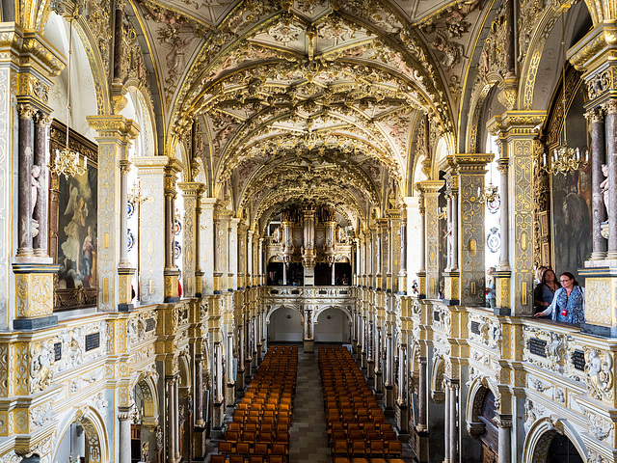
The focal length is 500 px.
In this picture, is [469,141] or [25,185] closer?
[25,185]

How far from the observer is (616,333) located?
5.27 meters

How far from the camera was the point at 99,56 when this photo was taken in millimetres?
8547

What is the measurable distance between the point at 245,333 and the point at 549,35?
2425 centimetres

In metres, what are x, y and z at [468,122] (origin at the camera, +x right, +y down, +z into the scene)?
(3.62, -2.49, 11.34)

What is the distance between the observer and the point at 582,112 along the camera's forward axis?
10570 mm

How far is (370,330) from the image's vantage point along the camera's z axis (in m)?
29.4

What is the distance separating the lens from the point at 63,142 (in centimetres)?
1051

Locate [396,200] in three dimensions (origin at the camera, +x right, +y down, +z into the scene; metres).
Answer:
(3.53, -1.25, 19.95)

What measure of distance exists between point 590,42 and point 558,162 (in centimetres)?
187

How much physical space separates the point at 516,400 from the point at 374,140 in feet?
40.4

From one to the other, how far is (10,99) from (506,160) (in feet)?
25.0

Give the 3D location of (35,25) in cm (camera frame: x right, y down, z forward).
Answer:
(-324, -244, 591)

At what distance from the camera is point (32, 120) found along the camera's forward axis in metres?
5.99

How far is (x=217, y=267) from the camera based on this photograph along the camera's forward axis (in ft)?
60.4

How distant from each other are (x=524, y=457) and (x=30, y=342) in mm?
7471

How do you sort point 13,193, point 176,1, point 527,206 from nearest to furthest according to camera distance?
point 13,193 < point 527,206 < point 176,1

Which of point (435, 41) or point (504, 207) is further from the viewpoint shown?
point (435, 41)

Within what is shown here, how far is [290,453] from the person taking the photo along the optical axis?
59.5 feet

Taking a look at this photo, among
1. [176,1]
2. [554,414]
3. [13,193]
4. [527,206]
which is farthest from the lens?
[176,1]

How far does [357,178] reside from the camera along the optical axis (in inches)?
1006

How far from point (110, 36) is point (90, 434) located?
697 cm

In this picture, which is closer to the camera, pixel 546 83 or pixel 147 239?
pixel 546 83
